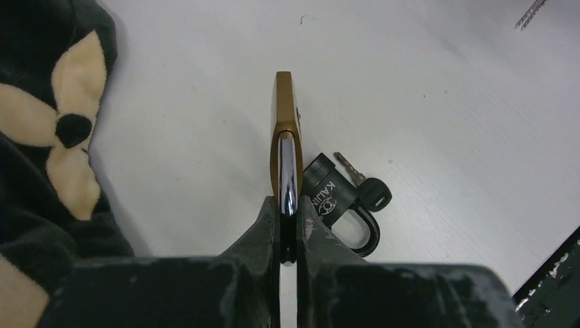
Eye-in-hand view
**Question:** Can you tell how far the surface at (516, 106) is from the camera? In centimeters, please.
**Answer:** The camera is 26.7 centimeters from the surface at (516, 106).

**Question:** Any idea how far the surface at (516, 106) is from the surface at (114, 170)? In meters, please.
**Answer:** Roughly 0.373 meters.

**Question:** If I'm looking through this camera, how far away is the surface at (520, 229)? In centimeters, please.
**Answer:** 25.3 centimeters, roughly.

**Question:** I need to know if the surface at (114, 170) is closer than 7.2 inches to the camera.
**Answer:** no

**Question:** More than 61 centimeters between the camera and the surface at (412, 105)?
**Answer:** no

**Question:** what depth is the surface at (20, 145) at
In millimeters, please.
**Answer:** 204 millimeters, roughly.

